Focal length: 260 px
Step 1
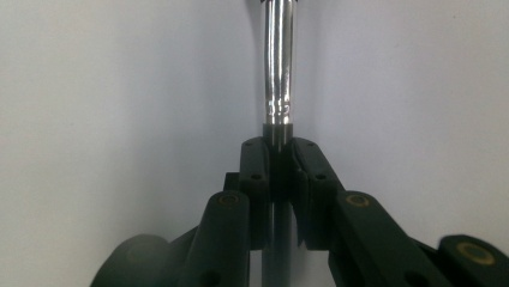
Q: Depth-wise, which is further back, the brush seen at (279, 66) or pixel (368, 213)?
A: The brush seen at (279, 66).
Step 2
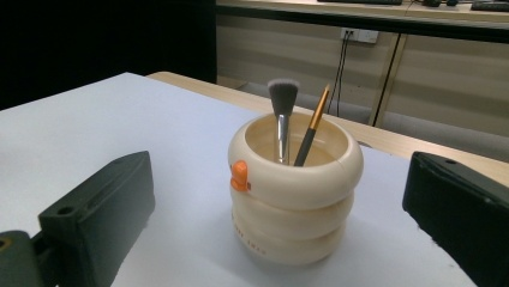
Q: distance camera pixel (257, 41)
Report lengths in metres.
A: About 1.590 m.
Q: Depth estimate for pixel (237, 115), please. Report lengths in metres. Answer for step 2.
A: About 0.438 m.
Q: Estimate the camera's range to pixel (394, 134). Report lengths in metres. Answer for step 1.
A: About 0.115 m.
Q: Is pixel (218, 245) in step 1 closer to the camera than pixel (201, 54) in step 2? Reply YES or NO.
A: YES.
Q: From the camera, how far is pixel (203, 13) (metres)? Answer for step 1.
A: About 0.120 m.
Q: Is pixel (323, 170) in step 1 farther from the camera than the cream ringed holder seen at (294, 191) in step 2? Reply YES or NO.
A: NO.
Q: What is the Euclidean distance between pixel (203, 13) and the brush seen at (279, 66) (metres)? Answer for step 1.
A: About 0.058 m.
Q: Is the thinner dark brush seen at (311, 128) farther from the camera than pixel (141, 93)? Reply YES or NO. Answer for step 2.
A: NO.
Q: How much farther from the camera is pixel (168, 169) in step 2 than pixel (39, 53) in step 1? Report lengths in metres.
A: 0.192 m.
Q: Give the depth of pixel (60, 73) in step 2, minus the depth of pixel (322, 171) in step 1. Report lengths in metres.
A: 0.678 m.
